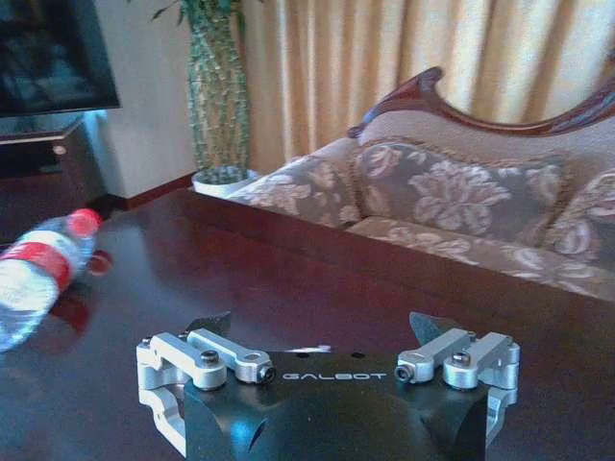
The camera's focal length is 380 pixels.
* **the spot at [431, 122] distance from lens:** 146 cm
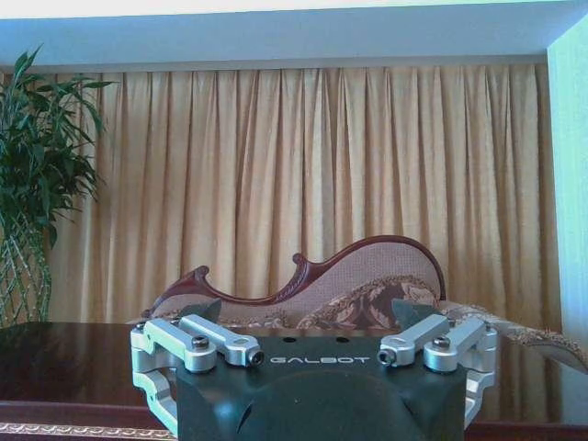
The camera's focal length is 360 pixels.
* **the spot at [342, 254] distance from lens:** 207 cm
